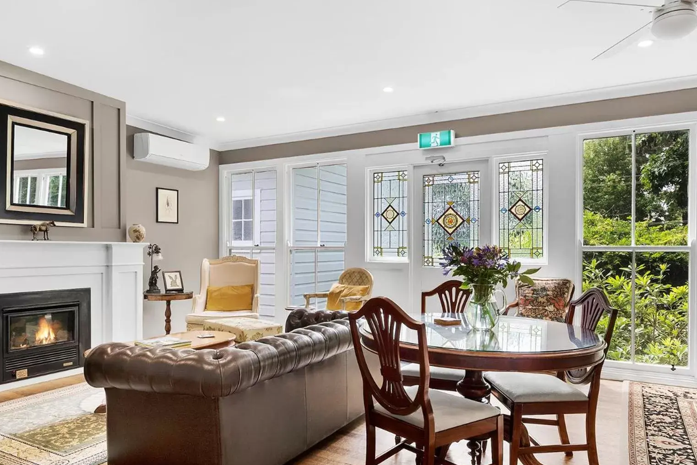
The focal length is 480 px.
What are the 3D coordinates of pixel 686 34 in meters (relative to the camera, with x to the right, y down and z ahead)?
(1.81, -1.06, 2.62)

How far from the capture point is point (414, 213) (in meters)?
5.60

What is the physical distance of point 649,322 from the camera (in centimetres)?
449

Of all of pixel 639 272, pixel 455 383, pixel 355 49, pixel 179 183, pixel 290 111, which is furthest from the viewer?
pixel 179 183

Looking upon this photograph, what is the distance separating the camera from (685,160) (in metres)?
4.41

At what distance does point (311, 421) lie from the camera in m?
2.65

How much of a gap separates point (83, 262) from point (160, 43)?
2.27 metres

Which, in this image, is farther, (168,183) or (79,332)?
(168,183)

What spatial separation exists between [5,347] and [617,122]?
19.0 feet

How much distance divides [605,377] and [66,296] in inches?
204

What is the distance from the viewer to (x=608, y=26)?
334cm

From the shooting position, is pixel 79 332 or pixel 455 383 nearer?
pixel 455 383

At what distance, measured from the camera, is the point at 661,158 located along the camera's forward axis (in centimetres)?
450

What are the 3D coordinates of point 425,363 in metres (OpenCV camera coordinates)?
(0.31, 0.53, 1.92)

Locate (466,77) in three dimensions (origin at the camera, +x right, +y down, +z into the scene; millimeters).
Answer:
(1049, -1366, 4337)

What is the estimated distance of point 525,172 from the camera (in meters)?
5.02

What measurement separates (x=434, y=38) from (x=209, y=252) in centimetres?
454

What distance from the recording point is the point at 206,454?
2112 millimetres

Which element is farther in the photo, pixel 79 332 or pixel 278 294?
pixel 278 294

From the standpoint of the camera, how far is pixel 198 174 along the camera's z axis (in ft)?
22.0

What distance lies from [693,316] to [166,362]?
4431mm

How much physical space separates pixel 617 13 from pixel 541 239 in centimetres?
230

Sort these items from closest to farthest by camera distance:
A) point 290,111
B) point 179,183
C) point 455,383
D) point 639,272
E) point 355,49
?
point 455,383
point 355,49
point 639,272
point 290,111
point 179,183
